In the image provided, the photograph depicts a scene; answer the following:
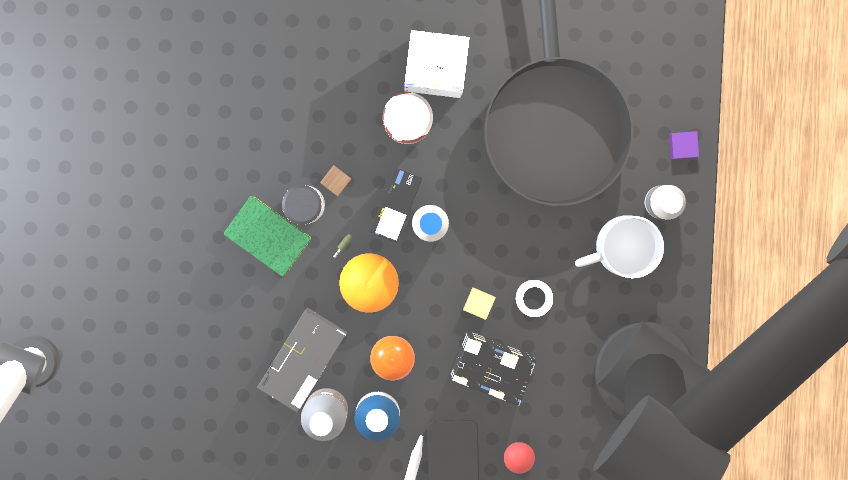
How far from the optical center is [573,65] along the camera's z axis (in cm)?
342.6

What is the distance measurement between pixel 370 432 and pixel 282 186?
36.8cm

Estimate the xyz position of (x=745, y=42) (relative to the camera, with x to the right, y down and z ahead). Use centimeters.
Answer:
(53.4, -32.8, 416.2)

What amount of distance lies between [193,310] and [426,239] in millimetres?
353

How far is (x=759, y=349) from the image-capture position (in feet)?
9.31

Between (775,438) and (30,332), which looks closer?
(30,332)

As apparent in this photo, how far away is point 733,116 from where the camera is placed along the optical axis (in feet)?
13.66

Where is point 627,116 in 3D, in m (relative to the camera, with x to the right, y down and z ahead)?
(0.274, -0.166, 3.379)

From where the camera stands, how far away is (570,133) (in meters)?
3.47

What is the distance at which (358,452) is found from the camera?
3.47m

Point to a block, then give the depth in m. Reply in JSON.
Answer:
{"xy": [335, 180], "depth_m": 3.437}

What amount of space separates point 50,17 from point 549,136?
0.71m

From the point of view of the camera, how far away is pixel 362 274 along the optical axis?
3398 mm

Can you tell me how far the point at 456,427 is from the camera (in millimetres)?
3466

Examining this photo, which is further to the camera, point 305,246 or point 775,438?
point 775,438

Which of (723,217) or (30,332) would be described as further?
(723,217)

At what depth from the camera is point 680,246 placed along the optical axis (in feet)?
11.39

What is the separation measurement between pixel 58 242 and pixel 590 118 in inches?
29.74
